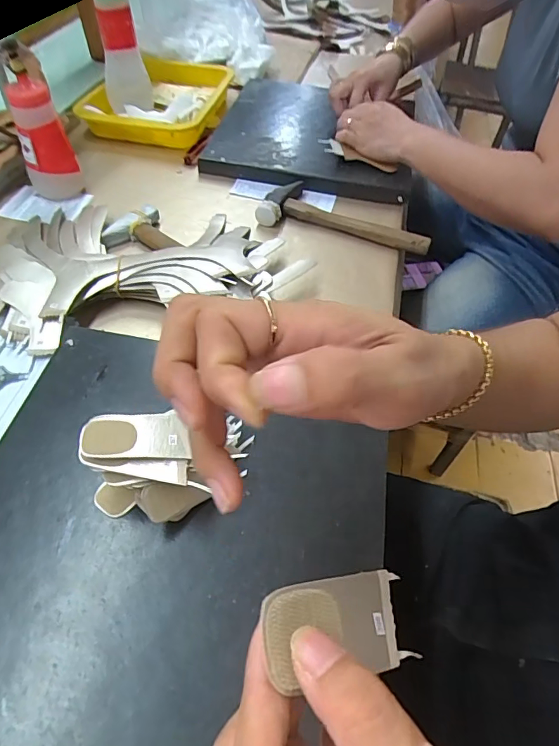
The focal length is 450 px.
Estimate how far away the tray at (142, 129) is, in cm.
75.4
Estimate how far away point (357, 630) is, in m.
0.160
